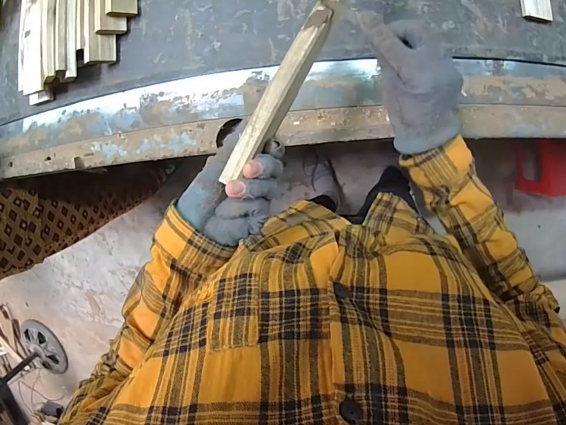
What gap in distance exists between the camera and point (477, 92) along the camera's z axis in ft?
1.356

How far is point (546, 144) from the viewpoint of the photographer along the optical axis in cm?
88.5

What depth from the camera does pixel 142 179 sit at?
1.185 m

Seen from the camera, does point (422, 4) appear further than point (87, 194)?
No

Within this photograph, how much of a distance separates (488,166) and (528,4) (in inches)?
39.69

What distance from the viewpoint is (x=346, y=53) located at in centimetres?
43.1

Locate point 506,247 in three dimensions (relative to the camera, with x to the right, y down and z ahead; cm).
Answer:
(22.7, 3.6, 31.8)

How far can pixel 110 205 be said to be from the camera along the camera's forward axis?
964mm

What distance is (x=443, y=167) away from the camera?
1.015 ft

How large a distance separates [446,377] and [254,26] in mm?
448

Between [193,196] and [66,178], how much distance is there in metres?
0.713

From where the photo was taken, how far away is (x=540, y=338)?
0.734ft

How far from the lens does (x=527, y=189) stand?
1.114 m

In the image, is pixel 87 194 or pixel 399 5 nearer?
pixel 399 5

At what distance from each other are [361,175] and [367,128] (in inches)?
32.66

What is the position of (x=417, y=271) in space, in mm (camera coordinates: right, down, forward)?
(84, 37, 215)

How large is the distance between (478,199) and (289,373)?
0.250 metres

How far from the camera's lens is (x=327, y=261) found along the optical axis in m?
0.228

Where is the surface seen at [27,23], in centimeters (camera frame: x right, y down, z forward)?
(-41.5, -30.5, 42.3)

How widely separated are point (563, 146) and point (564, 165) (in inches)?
2.68
